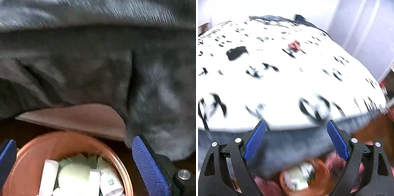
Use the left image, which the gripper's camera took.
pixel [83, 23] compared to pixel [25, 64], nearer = pixel [83, 23]
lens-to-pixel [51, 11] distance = 102 millimetres
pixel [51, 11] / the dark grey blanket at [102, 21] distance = 33 millimetres
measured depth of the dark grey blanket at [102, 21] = 99 millimetres
